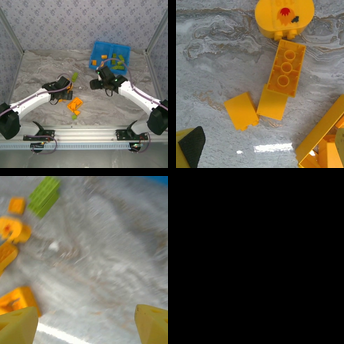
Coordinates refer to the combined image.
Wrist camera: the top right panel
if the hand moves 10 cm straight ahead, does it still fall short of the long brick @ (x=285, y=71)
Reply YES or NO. NO
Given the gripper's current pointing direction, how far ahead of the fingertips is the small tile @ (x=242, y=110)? Approximately 0.07 m.
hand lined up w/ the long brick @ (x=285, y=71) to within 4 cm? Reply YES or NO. YES
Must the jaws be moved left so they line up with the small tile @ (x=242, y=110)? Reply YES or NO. YES
